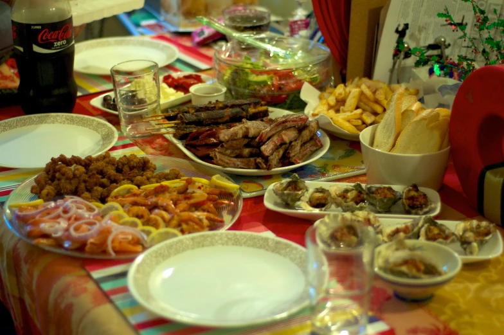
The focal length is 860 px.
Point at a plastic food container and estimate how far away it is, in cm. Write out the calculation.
Position in the image: (272, 70)
Opposite edges: (216, 70), (329, 70)
Size in pixels = 329 − 216 = 113 px
Actual size ≈ 22.7 cm
Depth = focal length × actual size ÷ size in pixels = 860 × 22.7 ÷ 113 = 172.8 cm
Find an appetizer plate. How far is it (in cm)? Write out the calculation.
Position in the image: (222, 279)
Opposite edges: (128, 280), (306, 279)
Size in pixels = √((306 − 128)² + (280 − 279)²) = 178 px
Actual size ≈ 24.4 cm
Depth = focal length × actual size ÷ size in pixels = 860 × 24.4 ÷ 178 = 117.9 cm
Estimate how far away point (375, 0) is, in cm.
167.6
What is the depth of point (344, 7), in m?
1.70
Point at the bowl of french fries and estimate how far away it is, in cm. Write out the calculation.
Position in the image: (350, 105)
Opposite edges: (305, 112), (418, 93)
Size in pixels = √((418 − 305)² + (112 − 93)²) = 115 px
Actual size ≈ 21.2 cm
Depth = focal length × actual size ÷ size in pixels = 860 × 21.2 ÷ 115 = 158.5 cm
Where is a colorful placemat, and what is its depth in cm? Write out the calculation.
Position in the image: (178, 65)
Opposite edges: (78, 85), (209, 56)
Size in pixels = √((209 − 78)² + (85 − 56)²) = 134 px
Actual size ≈ 31.5 cm
Depth = focal length × actual size ÷ size in pixels = 860 × 31.5 ÷ 134 = 202.2 cm
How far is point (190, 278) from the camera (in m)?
1.18
